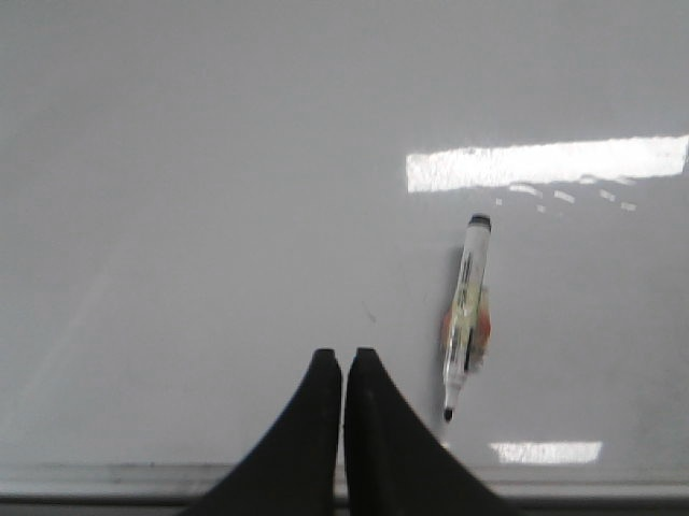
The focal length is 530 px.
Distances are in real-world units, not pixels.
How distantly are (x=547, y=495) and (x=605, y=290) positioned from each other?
139 millimetres

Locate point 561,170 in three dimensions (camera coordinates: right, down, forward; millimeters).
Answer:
(163, -50, 403)

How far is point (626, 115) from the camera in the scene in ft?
1.372

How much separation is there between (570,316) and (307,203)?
20.1cm

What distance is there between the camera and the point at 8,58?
466 millimetres

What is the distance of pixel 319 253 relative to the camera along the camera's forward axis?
0.385 m

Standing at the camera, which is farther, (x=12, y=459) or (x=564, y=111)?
(x=564, y=111)

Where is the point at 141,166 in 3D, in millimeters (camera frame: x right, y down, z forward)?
(-160, -56, 419)

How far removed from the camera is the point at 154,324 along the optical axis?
36.8cm

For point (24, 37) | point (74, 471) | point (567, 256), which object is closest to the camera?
point (74, 471)

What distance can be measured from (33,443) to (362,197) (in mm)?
272

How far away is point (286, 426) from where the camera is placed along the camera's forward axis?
8.2 centimetres

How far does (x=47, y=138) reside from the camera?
43.3 cm

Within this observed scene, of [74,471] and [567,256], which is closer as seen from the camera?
[74,471]

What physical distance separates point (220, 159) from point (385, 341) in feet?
0.633

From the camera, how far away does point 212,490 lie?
6.4 centimetres

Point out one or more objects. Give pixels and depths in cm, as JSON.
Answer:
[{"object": "marker", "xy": [466, 316], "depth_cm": 33.6}]

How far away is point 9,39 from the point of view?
1.553 feet
